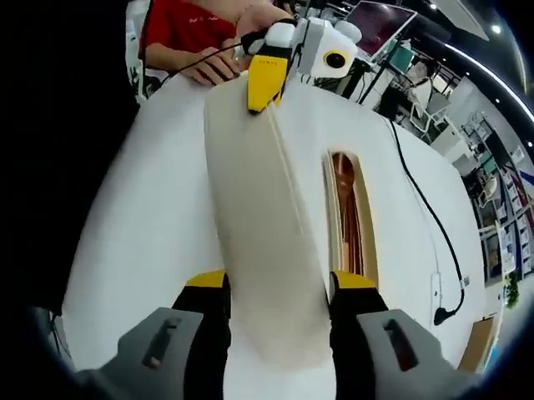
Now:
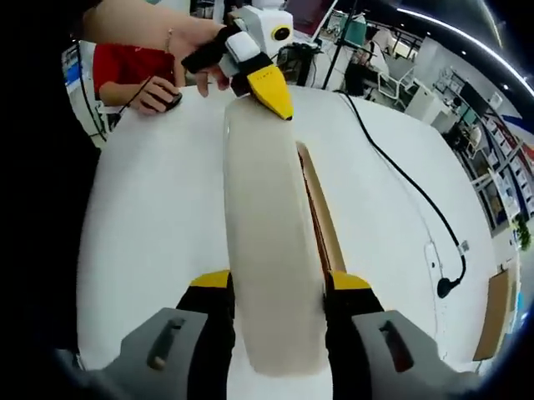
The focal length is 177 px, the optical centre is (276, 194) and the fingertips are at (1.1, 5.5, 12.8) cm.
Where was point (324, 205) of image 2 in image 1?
[369, 220]
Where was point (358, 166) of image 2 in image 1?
[393, 187]
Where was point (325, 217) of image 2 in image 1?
[368, 233]
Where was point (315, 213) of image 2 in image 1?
[359, 228]
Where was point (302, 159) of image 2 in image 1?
[351, 169]
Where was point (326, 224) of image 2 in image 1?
[367, 242]
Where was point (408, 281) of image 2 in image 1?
[413, 303]
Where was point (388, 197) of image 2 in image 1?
[412, 223]
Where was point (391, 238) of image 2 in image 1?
[409, 261]
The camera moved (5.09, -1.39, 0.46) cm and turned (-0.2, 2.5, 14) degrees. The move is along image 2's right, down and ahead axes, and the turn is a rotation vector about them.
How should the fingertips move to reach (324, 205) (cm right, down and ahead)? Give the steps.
Same point in image 1: (369, 220)
Lens distortion: too large to triangulate
Depth by eye ≈ 19.5 cm
Right of the camera ≈ 5.5 cm
Down from the camera ≈ 1.2 cm
Offset = (right, down, depth) − fingertips = (5.5, 1.2, 19.5) − (1.1, 5.5, 12.8) = (4.4, -4.3, 6.7) cm
Would the fingertips close on that exact spot? no
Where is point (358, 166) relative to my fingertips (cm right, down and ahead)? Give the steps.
Same point in image 1: (393, 187)
Lens distortion: too large to triangulate
Depth by eye ≈ 27.1 cm
Right of the camera ≈ 13.7 cm
Down from the camera ≈ -4.8 cm
Offset = (right, down, depth) − fingertips = (13.7, -4.8, 27.1) − (1.1, 5.5, 12.8) = (12.6, -10.3, 14.3) cm
Would the fingertips close on that exact spot? no
